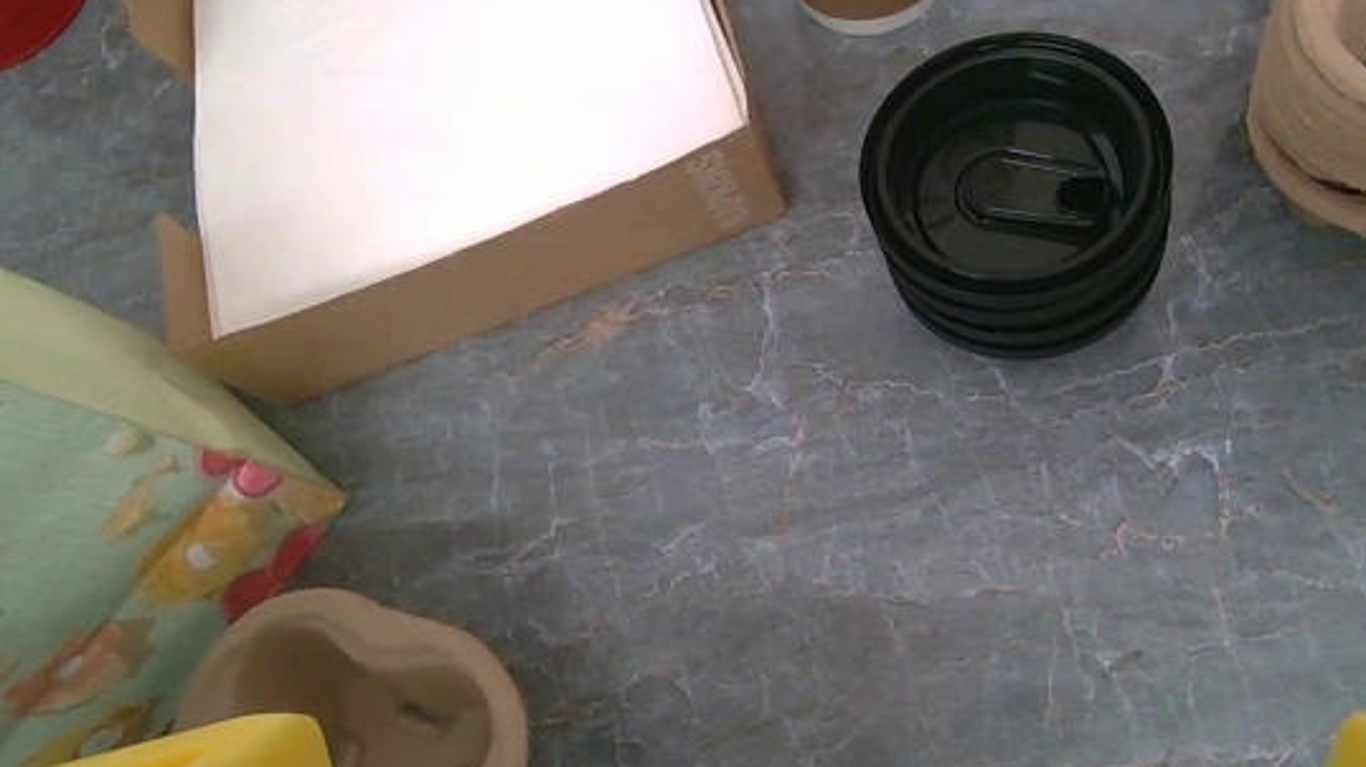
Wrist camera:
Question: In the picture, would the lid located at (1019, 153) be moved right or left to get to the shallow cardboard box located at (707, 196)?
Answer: left

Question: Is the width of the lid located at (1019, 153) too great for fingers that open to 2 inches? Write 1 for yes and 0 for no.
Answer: 1

